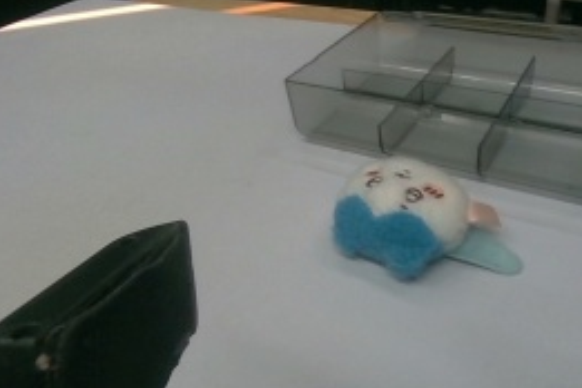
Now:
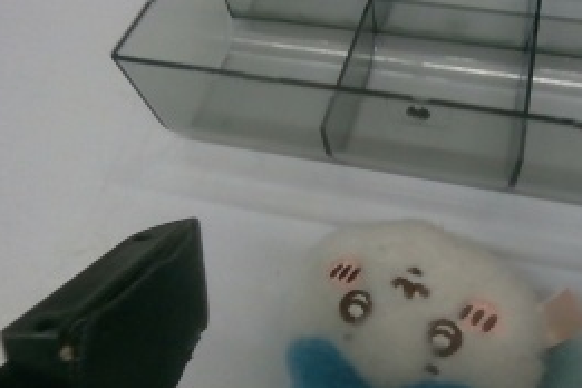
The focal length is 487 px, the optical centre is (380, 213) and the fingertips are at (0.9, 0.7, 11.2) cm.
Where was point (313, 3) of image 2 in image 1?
[392, 84]
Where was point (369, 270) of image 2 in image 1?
[384, 171]
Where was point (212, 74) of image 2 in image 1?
[335, 93]
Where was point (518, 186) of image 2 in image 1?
[487, 178]
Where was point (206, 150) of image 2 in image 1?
[314, 148]
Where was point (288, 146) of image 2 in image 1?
[361, 149]
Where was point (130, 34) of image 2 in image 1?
[296, 74]
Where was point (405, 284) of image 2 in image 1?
[400, 175]
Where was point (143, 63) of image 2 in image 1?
[300, 84]
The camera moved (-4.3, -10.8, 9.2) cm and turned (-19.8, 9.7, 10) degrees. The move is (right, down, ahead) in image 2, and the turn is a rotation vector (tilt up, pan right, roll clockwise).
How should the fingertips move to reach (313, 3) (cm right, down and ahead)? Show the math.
In image 1: (392, 84)
Lens distortion: small
With the camera's turn undone = (392, 84) rotated by (19.8, -9.7, -10) degrees = (259, -119)
Disparity in y = -119 - 3 = -122 px
Pixels from centre = -119 - 213 = -332 px
Depth = (focal length * move down - pixels from centre * move ahead) / disparity = (487 * (-10.8) - (-332) * 9.2) / (-122) = (-5259.6 - (-3054.4)) / (-122) = -2205.2 / (-122) = 18.1 cm
Right of the camera = (x - centre x) * depth / focal length = (313 - 380) * 18.1 / 487 = -2.5 cm
Down from the camera = (y - centre y) * depth / focal length = (3 - 213) * 18.1 / 487 = -7.8 cm
From the fingertips = (right, down, depth) - fingertips = (-2.5, -7.8, 18.1) - (0.9, 0.7, 11.2) = (-3.4, -8.5, 6.9) cm
If I closed now, would that point be between the fingertips? no
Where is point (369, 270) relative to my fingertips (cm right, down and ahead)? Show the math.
In image 1: (384, 171)
Lens distortion: small
With the camera's turn undone = (384, 171) rotated by (19.8, -9.7, -10) degrees = (273, -5)
Disparity in y = -5 - 270 = -275 px
Pixels from centre = -5 - 213 = -218 px
Depth = (focal length * move down - pixels from centre * move ahead) / disparity = (487 * (-10.8) - (-218) * 9.2) / (-275) = (-5259.6 - (-2005.6)) / (-275) = -3254 / (-275) = 11.8 cm
Right of the camera = (x - centre x) * depth / focal length = (369 - 380) * 11.8 / 487 = -0.3 cm
Down from the camera = (y - centre y) * depth / focal length = (270 - 213) * 11.8 / 487 = 1.4 cm
From the fingertips = (right, down, depth) - fingertips = (-0.3, 1.4, 11.8) - (0.9, 0.7, 11.2) = (-1.2, 0.7, 0.6) cm
If I closed now, would that point be between the fingertips? yes
